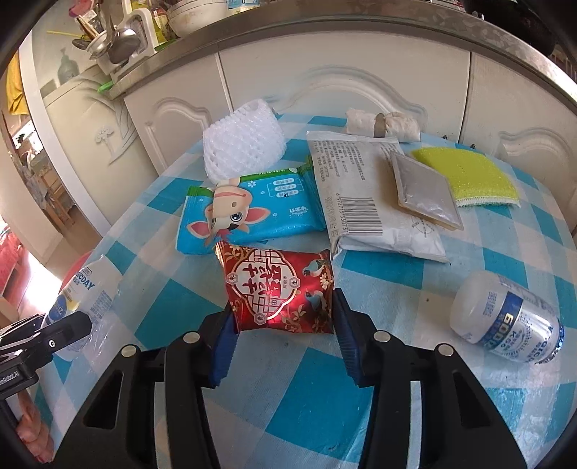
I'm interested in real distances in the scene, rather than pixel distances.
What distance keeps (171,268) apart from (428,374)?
18.0 cm

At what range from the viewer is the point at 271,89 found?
12.59 inches

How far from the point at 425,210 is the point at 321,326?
104 mm

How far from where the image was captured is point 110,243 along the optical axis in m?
0.193

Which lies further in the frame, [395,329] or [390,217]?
[390,217]

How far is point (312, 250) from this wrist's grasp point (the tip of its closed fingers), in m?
0.042

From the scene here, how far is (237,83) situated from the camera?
326 millimetres

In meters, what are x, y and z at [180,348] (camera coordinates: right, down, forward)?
(-0.041, 0.041, 0.068)

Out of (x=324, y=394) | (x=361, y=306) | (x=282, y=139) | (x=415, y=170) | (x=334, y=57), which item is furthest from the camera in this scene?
(x=334, y=57)

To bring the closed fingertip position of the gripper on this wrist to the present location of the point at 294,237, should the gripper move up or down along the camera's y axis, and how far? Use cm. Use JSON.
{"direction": "up", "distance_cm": 3.7}

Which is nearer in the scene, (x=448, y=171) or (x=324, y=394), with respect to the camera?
(x=324, y=394)

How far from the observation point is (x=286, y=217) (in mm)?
163

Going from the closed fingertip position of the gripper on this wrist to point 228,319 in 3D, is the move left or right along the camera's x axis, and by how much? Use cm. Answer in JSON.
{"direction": "left", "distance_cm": 2.9}

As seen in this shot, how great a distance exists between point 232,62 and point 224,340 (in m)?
0.420

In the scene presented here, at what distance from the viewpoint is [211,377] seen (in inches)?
2.51

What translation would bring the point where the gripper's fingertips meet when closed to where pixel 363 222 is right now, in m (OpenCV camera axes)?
(0.045, -0.047, 0.004)

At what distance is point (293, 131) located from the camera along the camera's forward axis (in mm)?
291

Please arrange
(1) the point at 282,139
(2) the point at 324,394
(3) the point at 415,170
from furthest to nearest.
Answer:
(1) the point at 282,139 > (3) the point at 415,170 > (2) the point at 324,394

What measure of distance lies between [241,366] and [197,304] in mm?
53

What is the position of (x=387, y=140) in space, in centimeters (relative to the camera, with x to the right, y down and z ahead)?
(10.1, -10.2, 19.9)

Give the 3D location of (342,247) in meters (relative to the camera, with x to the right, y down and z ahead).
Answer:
(0.033, 0.005, 0.137)

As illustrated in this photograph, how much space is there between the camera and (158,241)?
18.2 cm

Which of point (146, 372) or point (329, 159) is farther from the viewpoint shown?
point (329, 159)

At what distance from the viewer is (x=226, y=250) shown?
11.4 centimetres

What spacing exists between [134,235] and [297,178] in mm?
178

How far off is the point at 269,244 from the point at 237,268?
0.185 feet

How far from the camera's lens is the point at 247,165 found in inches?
7.88
